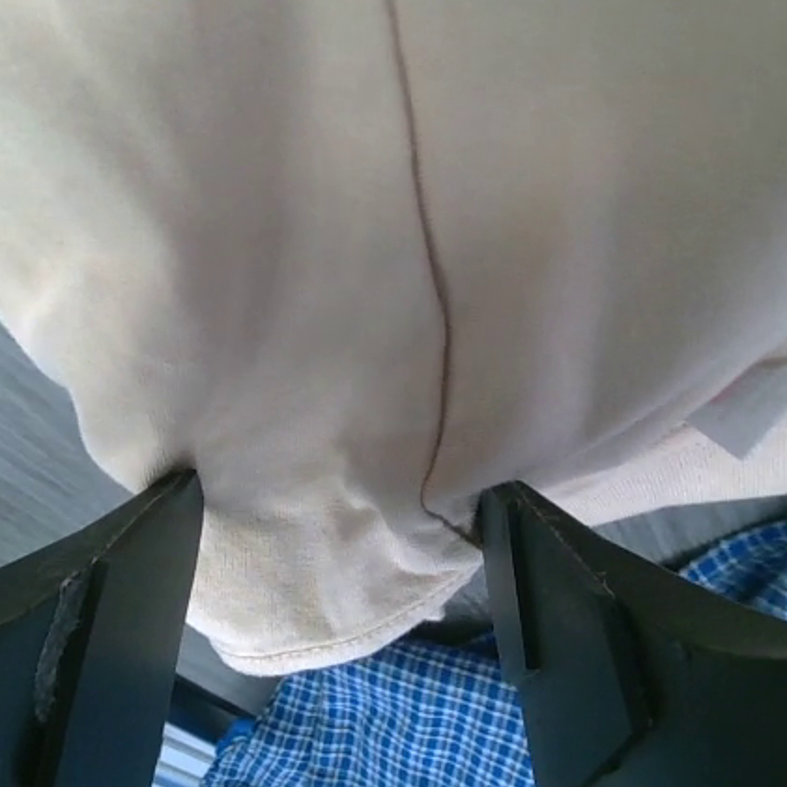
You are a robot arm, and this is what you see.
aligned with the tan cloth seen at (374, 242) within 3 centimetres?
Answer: no
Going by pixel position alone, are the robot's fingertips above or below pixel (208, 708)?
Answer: above
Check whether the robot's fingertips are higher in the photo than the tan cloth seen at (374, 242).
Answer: no
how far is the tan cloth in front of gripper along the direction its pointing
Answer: 0.8 centimetres
